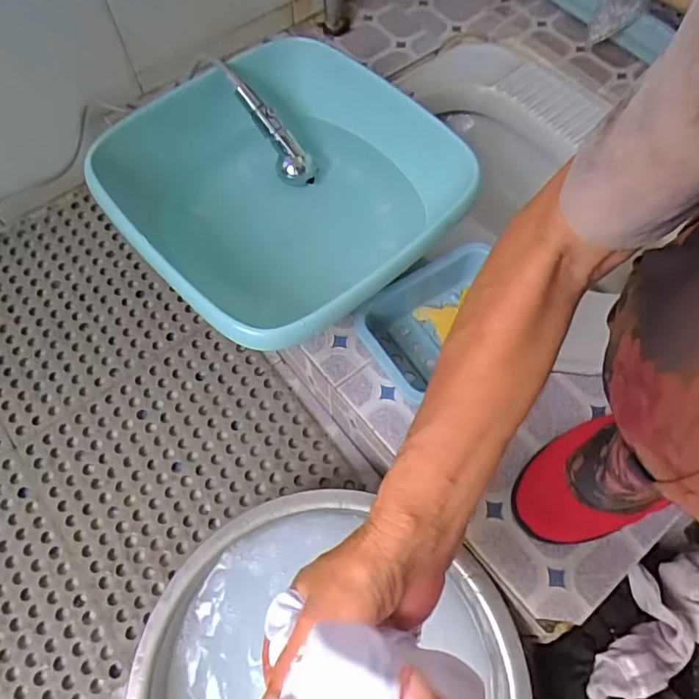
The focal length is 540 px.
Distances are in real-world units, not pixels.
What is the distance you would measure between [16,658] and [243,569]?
253 millimetres

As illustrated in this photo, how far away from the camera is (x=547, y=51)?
78.9 centimetres

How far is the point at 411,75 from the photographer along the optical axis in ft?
2.447

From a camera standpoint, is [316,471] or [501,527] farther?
[316,471]

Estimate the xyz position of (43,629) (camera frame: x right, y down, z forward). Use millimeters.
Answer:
(-305, 279, 539)

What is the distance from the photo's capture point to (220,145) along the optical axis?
0.605 m

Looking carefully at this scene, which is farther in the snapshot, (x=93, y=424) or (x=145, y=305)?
(x=145, y=305)

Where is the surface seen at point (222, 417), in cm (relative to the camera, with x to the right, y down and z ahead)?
(-14.9, 8.0, 63.7)

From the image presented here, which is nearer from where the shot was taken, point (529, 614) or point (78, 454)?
point (529, 614)

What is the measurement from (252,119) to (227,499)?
1.385 ft

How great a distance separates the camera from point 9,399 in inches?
24.85

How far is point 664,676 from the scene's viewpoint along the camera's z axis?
49.4cm

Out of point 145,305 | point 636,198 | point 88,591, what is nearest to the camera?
point 636,198

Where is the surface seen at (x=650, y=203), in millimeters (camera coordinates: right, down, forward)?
(150, -73, 270)

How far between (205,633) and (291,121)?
21.62 inches

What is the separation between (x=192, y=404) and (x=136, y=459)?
0.280ft

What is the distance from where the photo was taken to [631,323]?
188mm

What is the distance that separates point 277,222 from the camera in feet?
2.084

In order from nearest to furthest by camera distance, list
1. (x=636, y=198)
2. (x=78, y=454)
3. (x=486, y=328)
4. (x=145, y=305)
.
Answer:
(x=636, y=198) → (x=486, y=328) → (x=78, y=454) → (x=145, y=305)

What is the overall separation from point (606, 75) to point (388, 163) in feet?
1.257

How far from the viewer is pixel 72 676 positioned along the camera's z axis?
1.715ft

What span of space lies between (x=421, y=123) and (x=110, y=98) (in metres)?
0.422

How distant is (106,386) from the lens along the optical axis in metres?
0.646
